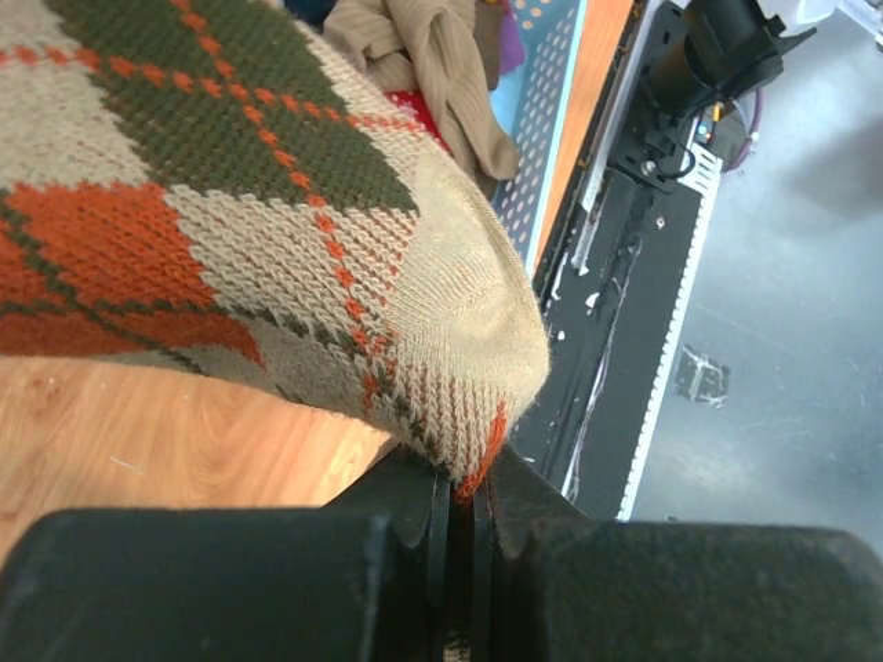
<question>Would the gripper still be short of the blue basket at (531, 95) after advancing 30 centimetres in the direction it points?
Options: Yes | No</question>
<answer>Yes</answer>
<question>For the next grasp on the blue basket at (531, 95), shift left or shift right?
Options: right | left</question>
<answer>right</answer>
